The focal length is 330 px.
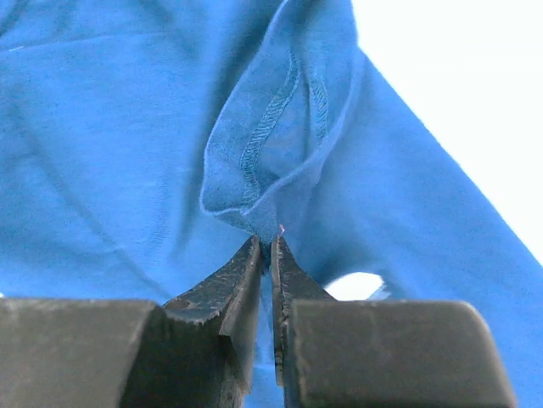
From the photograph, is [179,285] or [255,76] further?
[179,285]

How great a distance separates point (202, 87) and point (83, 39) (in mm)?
60

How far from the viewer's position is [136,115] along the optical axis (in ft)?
0.54

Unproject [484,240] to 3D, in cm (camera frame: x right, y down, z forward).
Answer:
(11.4, 2.1, 18.2)

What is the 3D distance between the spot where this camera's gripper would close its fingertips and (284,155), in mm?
44

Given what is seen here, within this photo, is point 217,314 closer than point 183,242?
Yes

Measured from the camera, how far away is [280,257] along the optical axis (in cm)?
11.4

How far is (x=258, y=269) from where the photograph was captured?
0.424ft

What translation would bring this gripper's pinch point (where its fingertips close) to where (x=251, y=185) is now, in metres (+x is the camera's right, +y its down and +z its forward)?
(-0.007, -0.026, 0.009)

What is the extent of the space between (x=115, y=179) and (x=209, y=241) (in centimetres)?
5.7

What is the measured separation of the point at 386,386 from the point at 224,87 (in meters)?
0.15

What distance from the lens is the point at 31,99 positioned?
0.16 m

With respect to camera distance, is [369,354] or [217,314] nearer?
[369,354]

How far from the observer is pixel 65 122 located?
16.3cm

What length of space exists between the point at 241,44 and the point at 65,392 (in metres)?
0.15

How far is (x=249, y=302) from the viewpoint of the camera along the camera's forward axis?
0.353 feet

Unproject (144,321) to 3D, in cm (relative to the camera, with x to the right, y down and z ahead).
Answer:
(-1.5, 1.3, 3.8)

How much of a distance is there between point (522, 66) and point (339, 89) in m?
0.10

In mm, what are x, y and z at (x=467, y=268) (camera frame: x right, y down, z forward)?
(105, 37, 184)

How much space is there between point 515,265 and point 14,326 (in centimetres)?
22.2

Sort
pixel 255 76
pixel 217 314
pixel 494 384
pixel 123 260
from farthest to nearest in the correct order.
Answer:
pixel 123 260
pixel 255 76
pixel 217 314
pixel 494 384

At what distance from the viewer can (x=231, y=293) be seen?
8.5 centimetres

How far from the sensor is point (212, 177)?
0.16 meters

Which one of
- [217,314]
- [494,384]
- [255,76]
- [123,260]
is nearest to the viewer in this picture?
[494,384]

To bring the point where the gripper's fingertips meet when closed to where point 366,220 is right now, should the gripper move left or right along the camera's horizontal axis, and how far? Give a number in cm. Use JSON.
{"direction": "right", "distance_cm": 5.1}

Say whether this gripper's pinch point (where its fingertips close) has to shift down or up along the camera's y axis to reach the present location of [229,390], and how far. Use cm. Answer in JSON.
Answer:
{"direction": "down", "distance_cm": 2.7}

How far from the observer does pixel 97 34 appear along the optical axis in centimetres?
15.6
